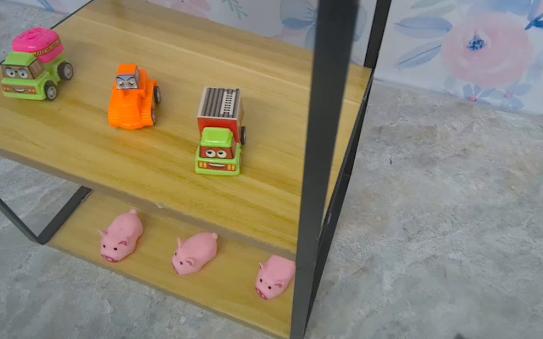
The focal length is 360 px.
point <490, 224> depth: 0.435 metres.
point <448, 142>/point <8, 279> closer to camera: Point <8, 279>.
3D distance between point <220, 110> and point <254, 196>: 0.059 metres.
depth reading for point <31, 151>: 0.277 metres.
